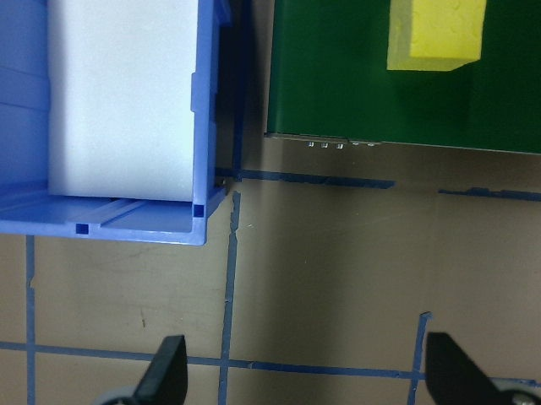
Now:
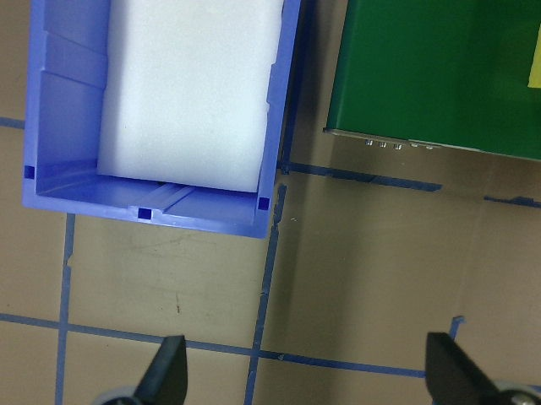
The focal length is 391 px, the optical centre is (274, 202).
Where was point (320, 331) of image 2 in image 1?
[287, 336]
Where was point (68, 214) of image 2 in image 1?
[27, 236]
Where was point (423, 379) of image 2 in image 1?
[397, 379]
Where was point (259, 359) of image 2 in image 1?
[229, 368]
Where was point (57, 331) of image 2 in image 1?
[24, 353]
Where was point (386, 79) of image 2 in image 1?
[319, 80]
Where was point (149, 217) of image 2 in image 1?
[86, 232]
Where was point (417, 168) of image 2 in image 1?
[368, 166]
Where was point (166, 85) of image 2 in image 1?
[109, 103]
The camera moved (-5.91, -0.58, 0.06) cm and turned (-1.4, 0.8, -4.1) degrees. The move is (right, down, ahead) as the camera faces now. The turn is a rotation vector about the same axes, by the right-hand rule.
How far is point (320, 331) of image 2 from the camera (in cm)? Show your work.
In image 1: (287, 336)
Lens distortion: small
Without the rotation = (287, 336) rotated by (1.4, -0.8, 4.1) degrees = (272, 326)
Shift in x = 272 − 320 = -48 px
Pixels from centre = 272 − 274 = -2 px
Depth = (focal length × move right − pixels from centre × move ahead) ÷ shift = (391 × (-5.91) − (-2) × 0.06) ÷ (-48) = (-2310.81 − (-0.12)) ÷ (-48) = -2310.69 ÷ (-48) = 48.1 cm
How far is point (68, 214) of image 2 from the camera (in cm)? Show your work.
In image 1: (27, 236)
Lens distortion: small
Without the rotation = (27, 236) rotated by (1.4, -0.8, 4.1) degrees = (18, 209)
Shift in x = 18 − 68 = -50 px
Pixels from centre = 18 − 274 = -256 px
Depth = (focal length × move right − pixels from centre × move ahead) ÷ shift = (391 × (-5.91) − (-256) × 0.06) ÷ (-50) = (-2310.81 − (-15.36)) ÷ (-50) = -2295.45 ÷ (-50) = 45.9 cm
